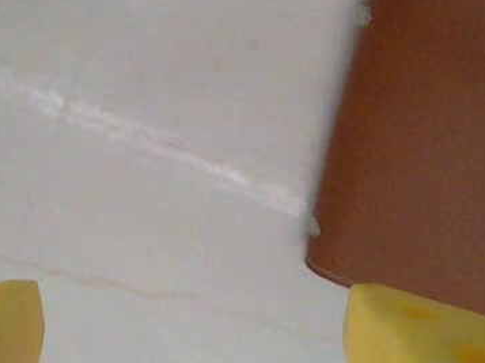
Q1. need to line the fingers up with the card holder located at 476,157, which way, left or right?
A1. right

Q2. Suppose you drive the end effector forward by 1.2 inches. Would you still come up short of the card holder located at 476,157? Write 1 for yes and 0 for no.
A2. 1

